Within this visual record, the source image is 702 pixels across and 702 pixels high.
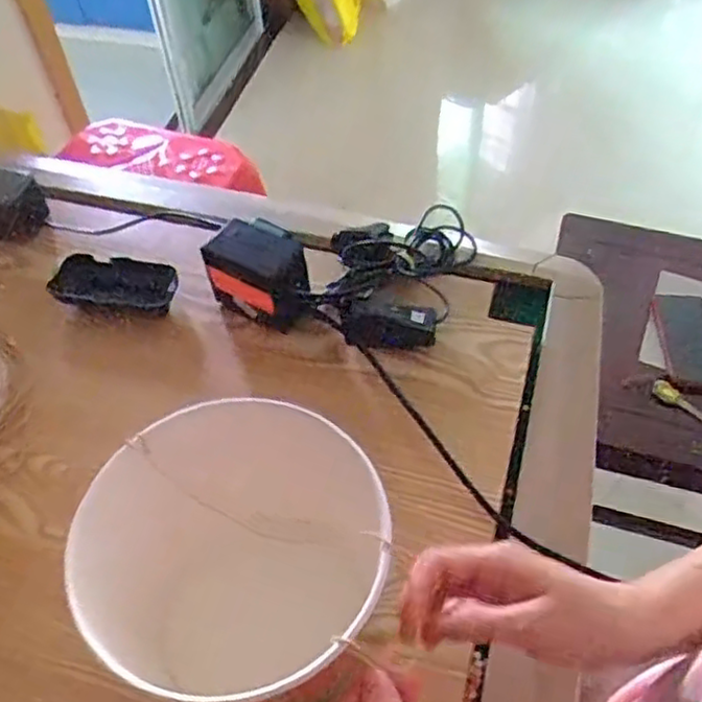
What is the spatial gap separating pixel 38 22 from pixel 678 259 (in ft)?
3.88

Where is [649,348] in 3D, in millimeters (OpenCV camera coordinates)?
(420, -3, 999)

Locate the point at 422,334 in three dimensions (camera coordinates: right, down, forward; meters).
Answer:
(0.059, -0.013, 0.587)

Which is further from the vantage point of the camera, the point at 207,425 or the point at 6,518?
the point at 6,518

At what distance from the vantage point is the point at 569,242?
1116mm

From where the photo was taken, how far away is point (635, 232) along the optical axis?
112.6 centimetres

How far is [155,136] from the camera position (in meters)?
1.07

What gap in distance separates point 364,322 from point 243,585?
0.26 m

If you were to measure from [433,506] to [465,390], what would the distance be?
0.11 metres

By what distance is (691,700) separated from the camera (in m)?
0.34

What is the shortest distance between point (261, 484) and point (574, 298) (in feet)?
1.18

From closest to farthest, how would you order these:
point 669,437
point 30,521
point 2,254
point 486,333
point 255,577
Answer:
1. point 255,577
2. point 30,521
3. point 486,333
4. point 2,254
5. point 669,437

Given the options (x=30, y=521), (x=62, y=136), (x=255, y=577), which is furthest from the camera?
(x=62, y=136)

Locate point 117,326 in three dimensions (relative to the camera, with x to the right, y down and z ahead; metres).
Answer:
(-0.204, -0.021, 0.629)

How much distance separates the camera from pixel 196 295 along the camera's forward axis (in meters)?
0.65

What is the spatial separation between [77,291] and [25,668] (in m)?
0.31

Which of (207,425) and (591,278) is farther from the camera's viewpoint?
(591,278)

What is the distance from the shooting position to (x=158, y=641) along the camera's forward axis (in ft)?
1.18

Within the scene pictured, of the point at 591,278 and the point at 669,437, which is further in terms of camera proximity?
the point at 669,437

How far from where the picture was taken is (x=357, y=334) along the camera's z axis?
0.59 m

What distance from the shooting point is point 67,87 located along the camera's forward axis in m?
1.42

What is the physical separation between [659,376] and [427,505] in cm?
59.4

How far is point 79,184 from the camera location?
769mm
